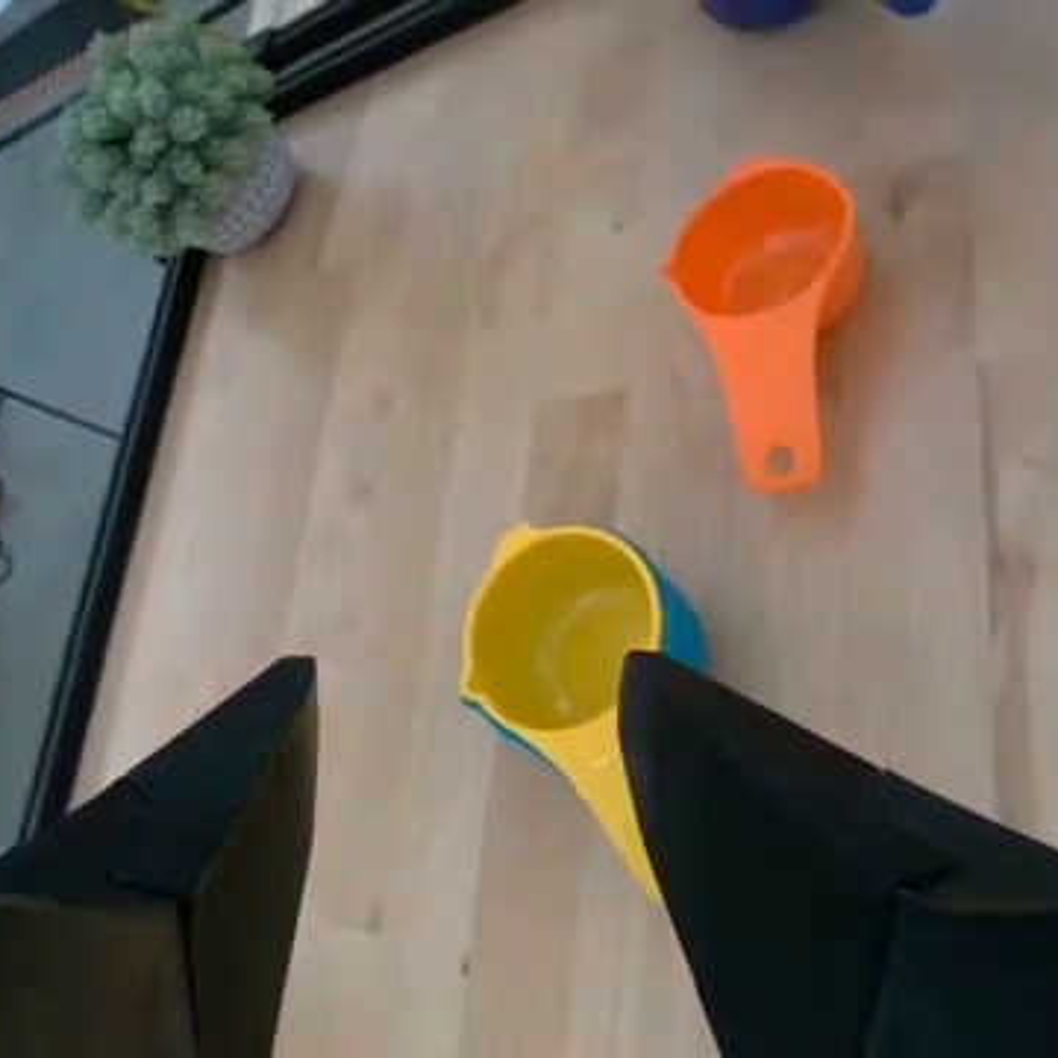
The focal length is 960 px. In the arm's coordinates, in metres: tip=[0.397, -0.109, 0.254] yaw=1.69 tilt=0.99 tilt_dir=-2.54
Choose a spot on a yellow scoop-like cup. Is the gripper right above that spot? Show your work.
Yellow scoop-like cup: pixel (568, 630)
Going straight down, the gripper lands at: (909, 910)
Offset right in the image ≈ -0.096 m
Offset up in the image ≈ 0.111 m
Image right, in the arm's axes = (cos(yaw), sin(yaw)) = (cos(1.69), sin(1.69)) = (-0.119, 0.993)
Image up, in the arm's axes = (-sin(yaw), cos(yaw)) = (-0.993, -0.119)
Move = offset right × image right + offset up × image up = -0.096 × (-0.119, 0.993) + 0.111 × (-0.993, -0.119) = (-0.099, -0.109) m
New position = tip + move = (0.397, -0.109) + (-0.099, -0.109) = (0.298, -0.218) m
Distance to move = √((-0.099)² + (-0.109)²) = 0.147 m
Lined up (within 0.02 m)? 0.147 ≥ 0.02, so no
